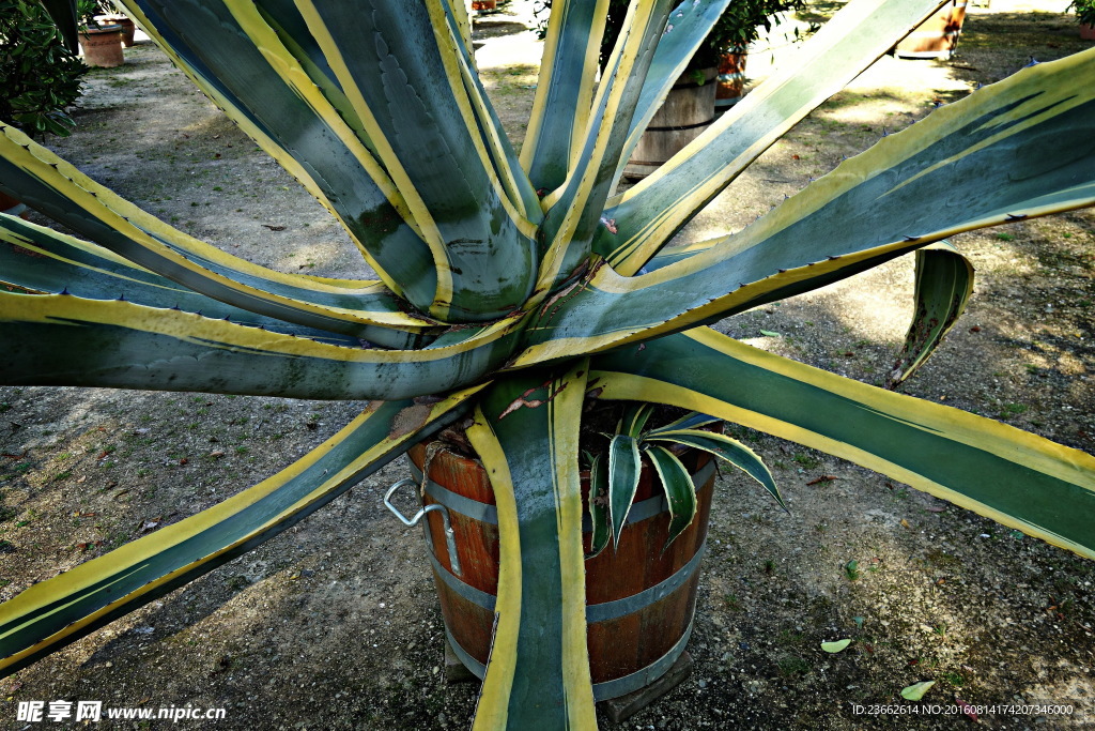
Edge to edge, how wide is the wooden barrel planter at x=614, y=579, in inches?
20.8 inches.
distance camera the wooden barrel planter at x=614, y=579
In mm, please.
1936 millimetres.
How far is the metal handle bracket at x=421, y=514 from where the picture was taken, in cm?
183.7 centimetres.
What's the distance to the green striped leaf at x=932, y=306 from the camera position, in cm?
188.4 centimetres.
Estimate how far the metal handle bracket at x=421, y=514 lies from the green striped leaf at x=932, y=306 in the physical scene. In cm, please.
99.0 centimetres.
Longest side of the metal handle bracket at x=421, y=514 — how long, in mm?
211 millimetres.
